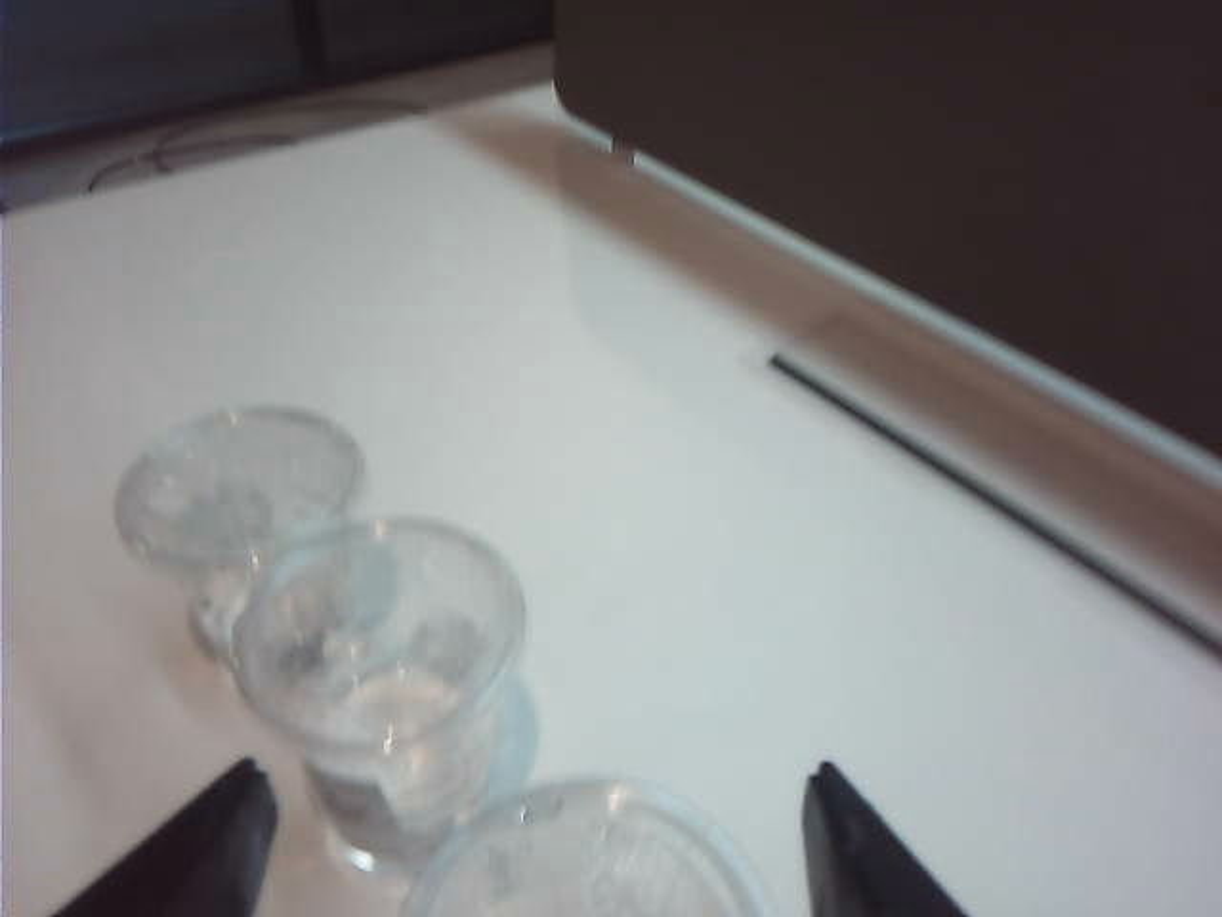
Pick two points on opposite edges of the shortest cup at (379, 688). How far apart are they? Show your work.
Actual span ≈ 8.2 cm
Endpoints: (292, 743), (522, 600)
Apparent span = √((522 − 292)² + (743 − 600)²) = 271 px
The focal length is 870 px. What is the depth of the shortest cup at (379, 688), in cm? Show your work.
Distance from the camera = focal length × actual span / apparent span = 870 × 8.2 / 271 = 26.3 cm
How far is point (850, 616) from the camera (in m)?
0.460
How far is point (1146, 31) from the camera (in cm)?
47.2
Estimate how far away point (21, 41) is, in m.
1.984
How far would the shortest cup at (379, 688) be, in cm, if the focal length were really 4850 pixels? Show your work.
Distance from the camera = focal length × actual span / apparent span = 4850 × 8.2 / 271 = 146.8 cm
